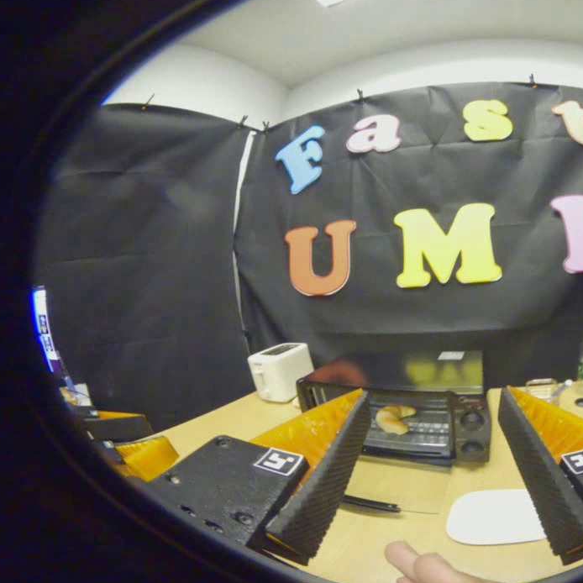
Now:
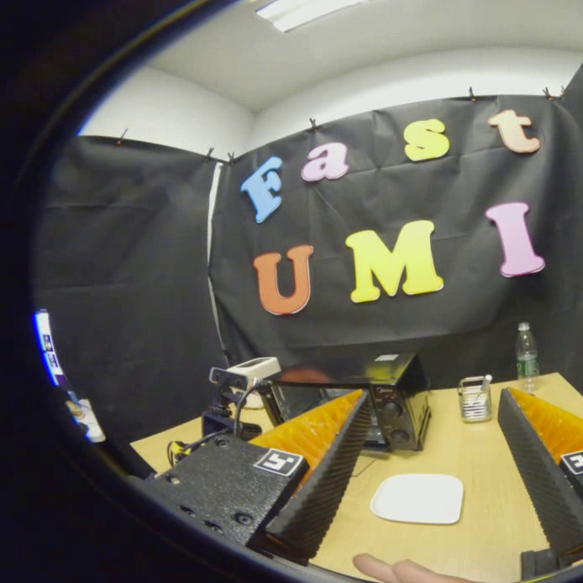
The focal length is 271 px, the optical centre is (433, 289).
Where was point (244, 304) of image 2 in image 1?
[271, 281]
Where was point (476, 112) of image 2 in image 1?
[538, 99]
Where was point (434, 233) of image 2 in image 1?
[494, 218]
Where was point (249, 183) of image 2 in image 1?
[285, 152]
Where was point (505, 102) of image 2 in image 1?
[567, 93]
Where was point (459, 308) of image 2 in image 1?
[516, 302]
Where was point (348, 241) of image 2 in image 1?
[397, 219]
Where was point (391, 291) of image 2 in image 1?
[443, 278]
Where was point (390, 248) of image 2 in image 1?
[444, 230]
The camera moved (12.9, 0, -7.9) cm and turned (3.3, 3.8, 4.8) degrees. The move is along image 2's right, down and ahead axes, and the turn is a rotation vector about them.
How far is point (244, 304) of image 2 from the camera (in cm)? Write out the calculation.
Match in image 1: (271, 281)
Lens distortion: too large to triangulate
Depth by eye: about 107.0 cm
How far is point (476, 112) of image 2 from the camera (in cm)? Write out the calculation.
Match in image 1: (538, 99)
Lens distortion: too large to triangulate
Depth by eye: about 104.8 cm
